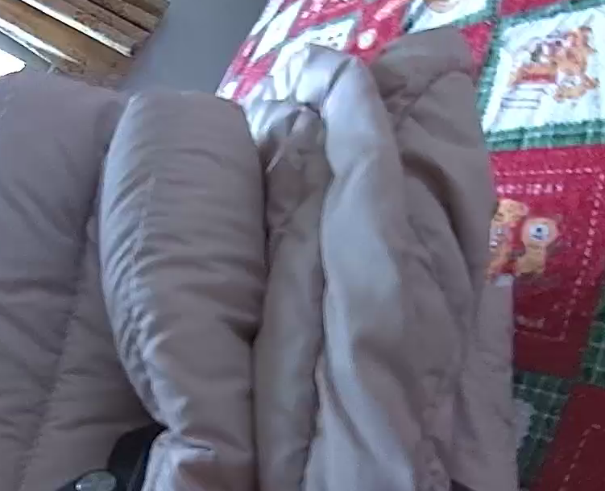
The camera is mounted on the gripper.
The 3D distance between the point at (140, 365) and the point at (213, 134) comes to 0.050 meters.
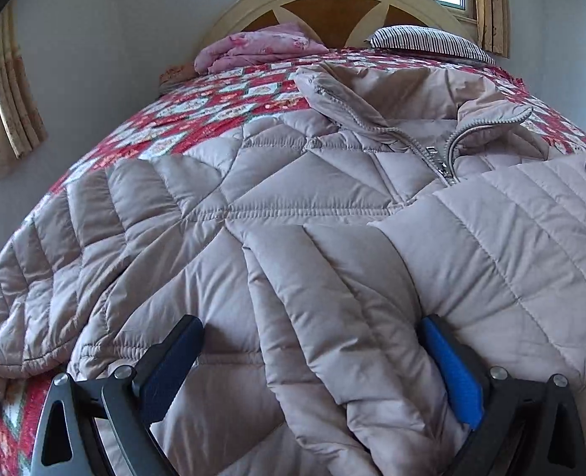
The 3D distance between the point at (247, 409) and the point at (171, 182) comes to 0.159 meters.
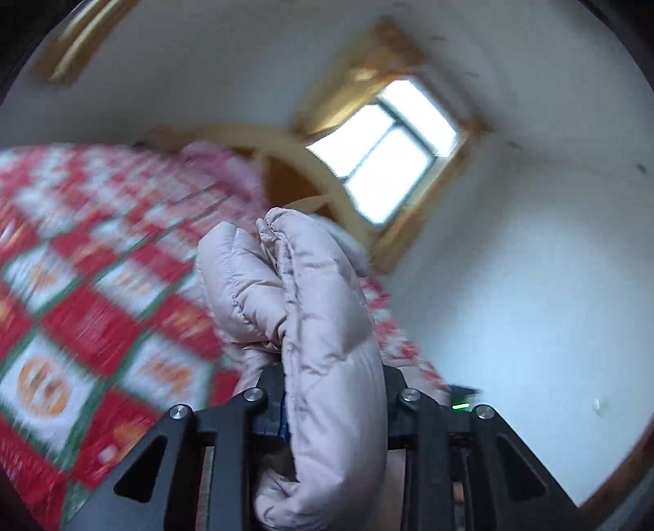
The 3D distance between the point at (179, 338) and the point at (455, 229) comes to 2.550 meters.
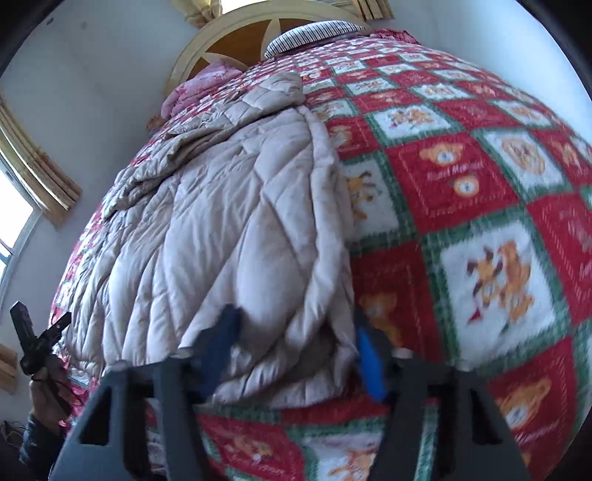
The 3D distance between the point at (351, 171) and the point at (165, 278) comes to 0.162 meters.
